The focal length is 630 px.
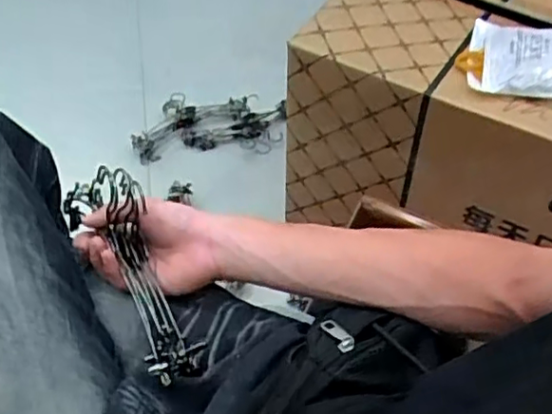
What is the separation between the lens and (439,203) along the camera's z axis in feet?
3.089

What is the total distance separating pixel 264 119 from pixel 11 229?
3.273 ft

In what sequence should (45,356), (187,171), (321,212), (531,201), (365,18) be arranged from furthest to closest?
(187,171) > (321,212) > (365,18) > (531,201) > (45,356)

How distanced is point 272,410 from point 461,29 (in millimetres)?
710

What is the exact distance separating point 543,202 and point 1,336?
0.704m

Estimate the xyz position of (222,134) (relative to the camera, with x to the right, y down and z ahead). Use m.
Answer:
(-0.121, -0.165, 1.457)

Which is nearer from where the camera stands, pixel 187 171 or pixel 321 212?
pixel 321 212

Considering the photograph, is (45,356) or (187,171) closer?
(45,356)

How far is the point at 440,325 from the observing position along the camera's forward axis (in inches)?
19.54

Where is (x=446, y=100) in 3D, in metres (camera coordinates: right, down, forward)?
(0.227, -0.142, 0.848)

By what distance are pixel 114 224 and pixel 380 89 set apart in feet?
1.498

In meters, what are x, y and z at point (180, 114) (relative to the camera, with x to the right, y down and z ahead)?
(-0.219, -0.210, 1.461)

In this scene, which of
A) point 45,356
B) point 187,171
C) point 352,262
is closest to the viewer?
point 45,356

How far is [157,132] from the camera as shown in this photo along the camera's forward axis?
4.674 feet

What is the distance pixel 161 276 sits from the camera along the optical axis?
21.98 inches

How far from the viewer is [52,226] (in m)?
0.547

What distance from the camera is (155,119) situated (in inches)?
73.97

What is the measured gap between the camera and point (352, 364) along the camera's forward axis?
47.4cm

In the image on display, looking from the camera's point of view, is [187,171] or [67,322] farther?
[187,171]

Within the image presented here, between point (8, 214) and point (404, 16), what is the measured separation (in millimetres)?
693

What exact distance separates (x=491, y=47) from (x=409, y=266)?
50.2 centimetres

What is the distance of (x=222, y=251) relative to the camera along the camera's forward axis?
545 millimetres

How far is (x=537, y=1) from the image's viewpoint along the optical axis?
1.027 meters
